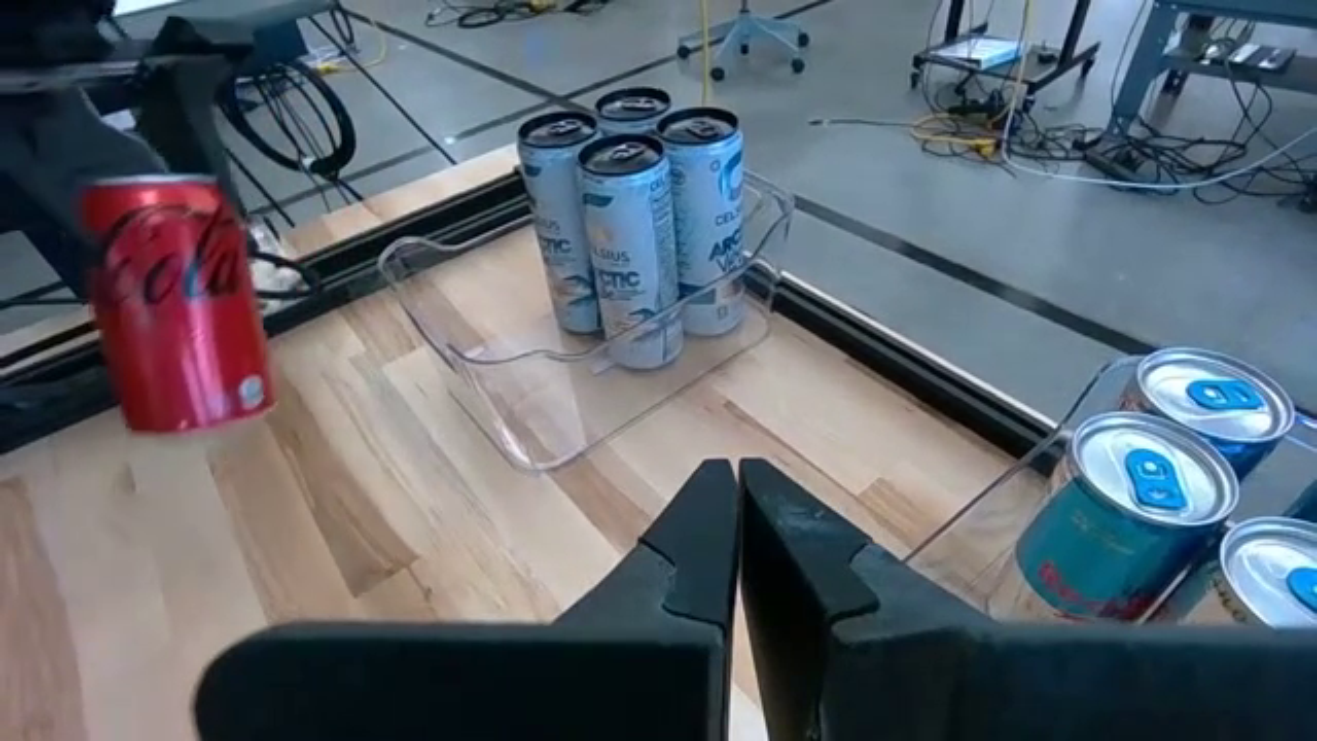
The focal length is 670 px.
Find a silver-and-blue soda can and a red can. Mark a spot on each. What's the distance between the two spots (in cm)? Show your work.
Silver-and-blue soda can: pixel (696, 130), depth ≈ 43.3 cm
Red can: pixel (175, 309), depth ≈ 30.0 cm
Gap in the image plane ≈ 27.2 cm
Depth gap = 43.3 - 30.0 = 13.3 cm
Distance = √(gap in the image plane² + depth gap²) = √(27.2² + 13.3²) = 30.3 cm
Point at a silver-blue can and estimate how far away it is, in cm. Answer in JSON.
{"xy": [1136, 511], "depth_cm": 22.8}
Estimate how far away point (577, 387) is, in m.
0.49
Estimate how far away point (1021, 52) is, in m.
2.62
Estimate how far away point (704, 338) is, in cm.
51.7
